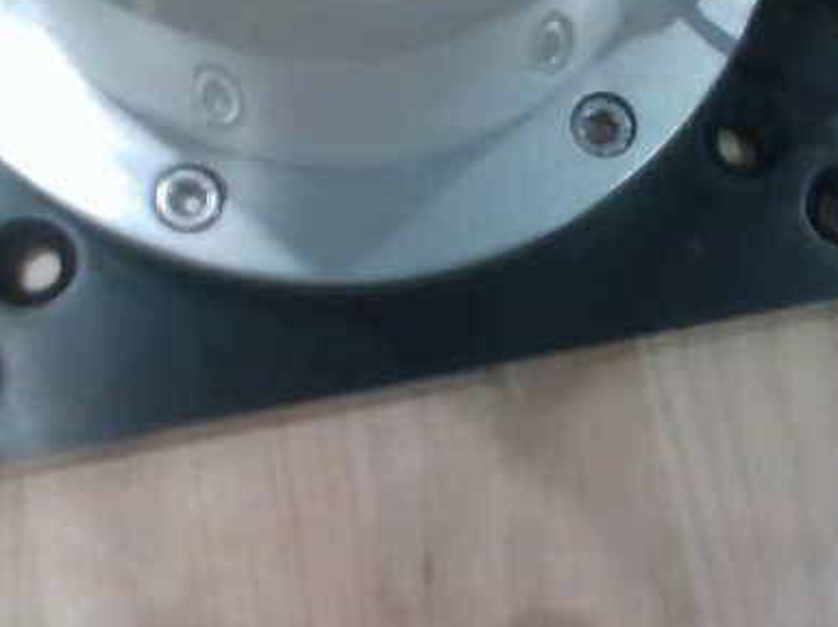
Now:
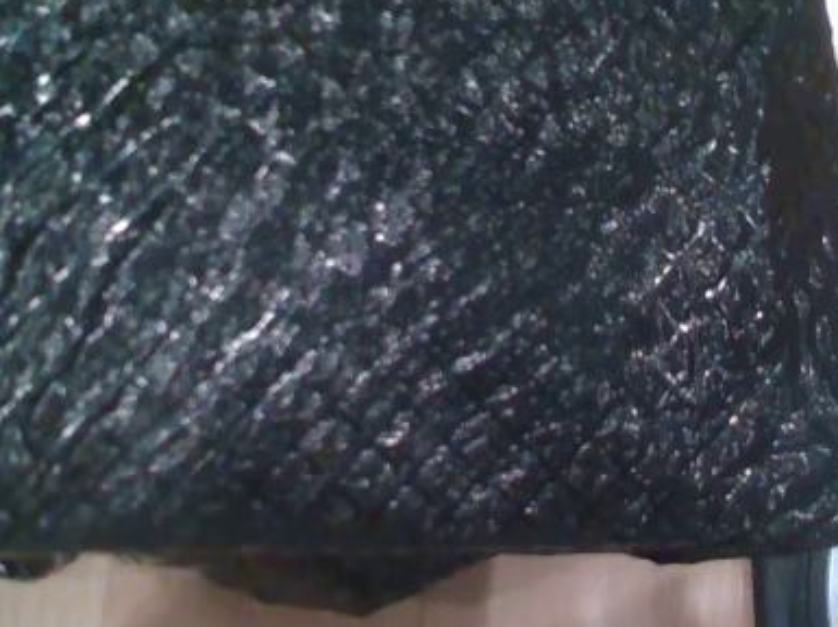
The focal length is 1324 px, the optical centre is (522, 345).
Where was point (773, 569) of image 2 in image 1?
out of view
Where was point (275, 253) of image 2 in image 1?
out of view
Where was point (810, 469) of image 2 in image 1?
out of view
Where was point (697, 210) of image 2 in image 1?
out of view
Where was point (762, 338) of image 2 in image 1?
out of view
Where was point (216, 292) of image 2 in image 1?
out of view
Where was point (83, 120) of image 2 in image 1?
out of view
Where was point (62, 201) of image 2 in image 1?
out of view
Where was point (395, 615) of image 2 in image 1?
out of view
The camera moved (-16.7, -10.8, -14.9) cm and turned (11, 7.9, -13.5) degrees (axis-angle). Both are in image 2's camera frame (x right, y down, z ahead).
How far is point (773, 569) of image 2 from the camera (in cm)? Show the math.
Match in image 1: out of view, so can't triangulate
Estimated depth ~ 32.4 cm
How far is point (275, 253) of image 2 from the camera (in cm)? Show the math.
Match in image 1: out of view, so can't triangulate
Estimated depth ~ 21.2 cm
